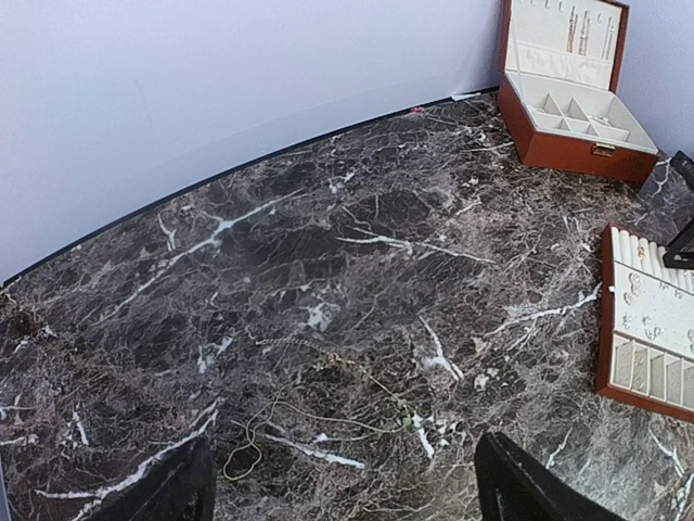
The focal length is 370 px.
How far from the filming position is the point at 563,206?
41.3cm

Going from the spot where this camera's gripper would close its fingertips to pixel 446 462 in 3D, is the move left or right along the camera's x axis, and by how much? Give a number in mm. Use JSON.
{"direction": "right", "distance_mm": 84}

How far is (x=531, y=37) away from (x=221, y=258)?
0.581m

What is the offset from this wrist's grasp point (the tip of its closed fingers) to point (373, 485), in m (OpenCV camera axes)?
(0.025, 0.120, 0.161)

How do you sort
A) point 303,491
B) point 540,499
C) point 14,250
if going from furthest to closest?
1. point 14,250
2. point 303,491
3. point 540,499

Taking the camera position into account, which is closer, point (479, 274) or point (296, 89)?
point (479, 274)

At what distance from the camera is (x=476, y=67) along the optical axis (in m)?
0.564

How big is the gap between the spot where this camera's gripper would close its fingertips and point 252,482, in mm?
217

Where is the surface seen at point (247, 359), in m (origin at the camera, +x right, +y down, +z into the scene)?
(-0.081, 0.088, 0.321)

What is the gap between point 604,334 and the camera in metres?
0.304

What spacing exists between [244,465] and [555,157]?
1.692 feet

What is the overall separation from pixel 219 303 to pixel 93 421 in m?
0.179

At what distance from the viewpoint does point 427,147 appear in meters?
0.484

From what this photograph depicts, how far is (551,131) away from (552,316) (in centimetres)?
24.9

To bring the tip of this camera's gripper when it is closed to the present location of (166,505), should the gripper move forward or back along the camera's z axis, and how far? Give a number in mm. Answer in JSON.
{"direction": "back", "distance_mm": 21}

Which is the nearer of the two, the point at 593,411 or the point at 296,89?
the point at 593,411

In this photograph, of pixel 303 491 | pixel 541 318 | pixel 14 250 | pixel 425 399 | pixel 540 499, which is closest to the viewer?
pixel 540 499

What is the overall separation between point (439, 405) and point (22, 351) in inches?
18.28

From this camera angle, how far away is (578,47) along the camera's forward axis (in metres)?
0.471

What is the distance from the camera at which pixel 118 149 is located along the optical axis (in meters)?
0.391

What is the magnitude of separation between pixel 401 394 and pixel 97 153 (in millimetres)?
434

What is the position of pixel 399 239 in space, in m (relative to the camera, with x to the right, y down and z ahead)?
(0.065, -0.024, 0.393)

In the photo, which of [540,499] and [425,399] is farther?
[425,399]

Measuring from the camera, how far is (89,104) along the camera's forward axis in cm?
33.1

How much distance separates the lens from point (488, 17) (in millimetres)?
490

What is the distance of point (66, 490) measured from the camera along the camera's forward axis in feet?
0.785

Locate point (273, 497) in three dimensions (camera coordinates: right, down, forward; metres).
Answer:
(-0.051, 0.185, 0.249)
